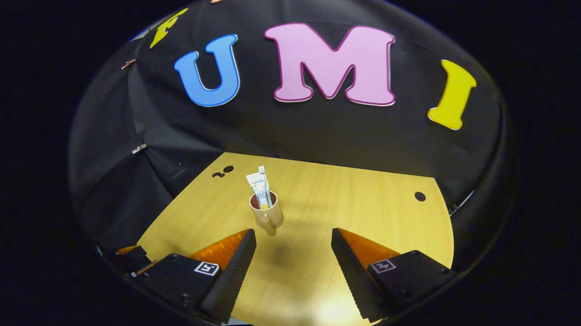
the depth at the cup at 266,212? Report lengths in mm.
356

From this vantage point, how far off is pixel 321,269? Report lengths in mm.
288

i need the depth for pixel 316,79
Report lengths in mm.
346

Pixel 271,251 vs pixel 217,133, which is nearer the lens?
pixel 271,251

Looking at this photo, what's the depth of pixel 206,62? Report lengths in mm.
336

